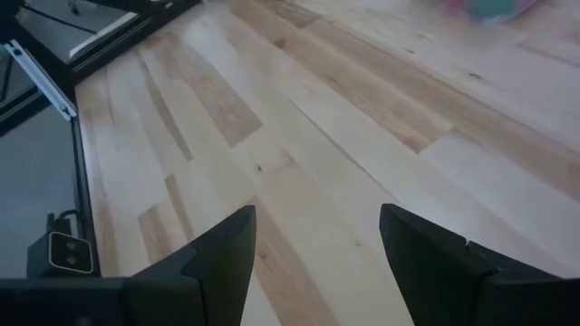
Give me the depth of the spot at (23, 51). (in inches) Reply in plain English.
The depth of the spot at (23, 51) is 19 inches.

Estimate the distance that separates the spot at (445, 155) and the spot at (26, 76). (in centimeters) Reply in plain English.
The distance separating the spot at (445, 155) and the spot at (26, 76) is roughly 68 centimeters.

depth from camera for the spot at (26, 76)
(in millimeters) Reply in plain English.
Along the camera's viewing axis, the spot at (26, 76) is 524 millimeters out.

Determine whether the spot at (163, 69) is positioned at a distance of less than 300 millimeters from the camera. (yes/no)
No.

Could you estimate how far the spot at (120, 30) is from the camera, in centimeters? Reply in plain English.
The estimated depth of the spot at (120, 30) from the camera is 60 centimeters.

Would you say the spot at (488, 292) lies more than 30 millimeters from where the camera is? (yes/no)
Yes.

